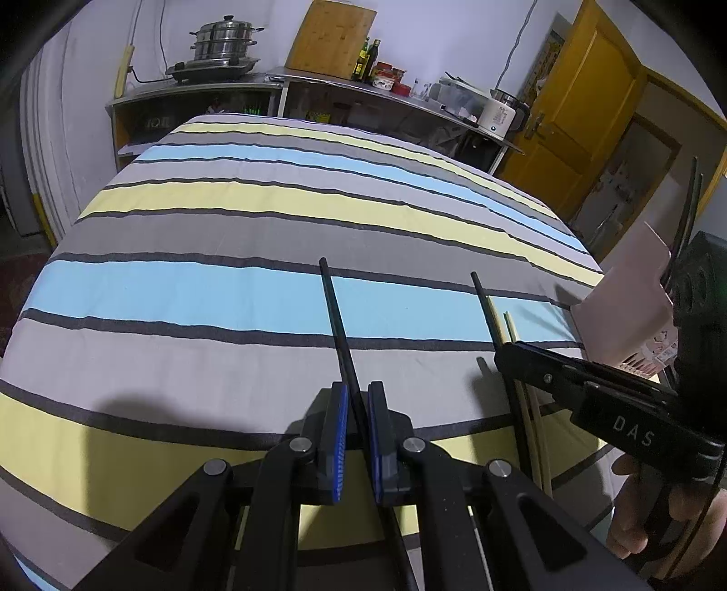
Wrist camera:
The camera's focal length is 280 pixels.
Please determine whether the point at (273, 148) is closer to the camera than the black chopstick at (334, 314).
nope
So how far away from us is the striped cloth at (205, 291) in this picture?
approx. 13.7 centimetres
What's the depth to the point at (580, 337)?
approx. 22.4 centimetres
